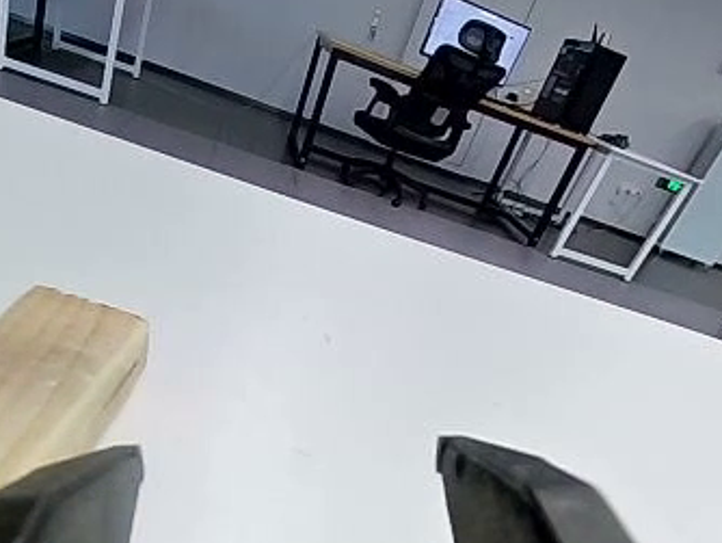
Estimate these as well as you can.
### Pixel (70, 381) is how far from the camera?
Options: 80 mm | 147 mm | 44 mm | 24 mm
147 mm

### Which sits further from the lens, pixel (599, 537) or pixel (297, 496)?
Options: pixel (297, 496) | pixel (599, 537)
pixel (297, 496)

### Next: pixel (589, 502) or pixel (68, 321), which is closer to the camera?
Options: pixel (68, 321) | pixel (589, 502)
pixel (589, 502)

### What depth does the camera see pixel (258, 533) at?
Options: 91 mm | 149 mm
149 mm

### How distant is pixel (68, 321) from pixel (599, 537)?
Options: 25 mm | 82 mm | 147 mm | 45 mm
147 mm

